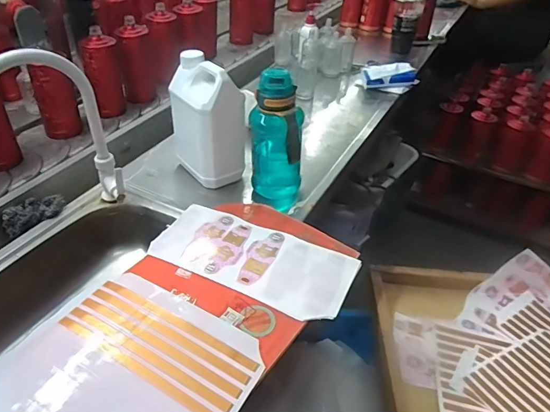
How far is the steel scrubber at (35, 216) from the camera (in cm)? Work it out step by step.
Edges: (2, 230), (64, 198)
Real size ≈ 13.0 cm
Apparent size = √((64 - 2)² + (230 - 198)²) = 70 px
Focal length ≈ 420 px
Depth = focal length · real size / apparent size = 420 · 13.0 / 70 = 78.0 cm
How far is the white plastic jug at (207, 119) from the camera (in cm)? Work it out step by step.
Edges: (199, 50), (216, 189)
Real size ≈ 27.8 cm
Apparent size = √((216 - 199)² + (189 - 50)²) = 140 px
Depth = focal length · real size / apparent size = 420 · 27.8 / 140 = 83.4 cm
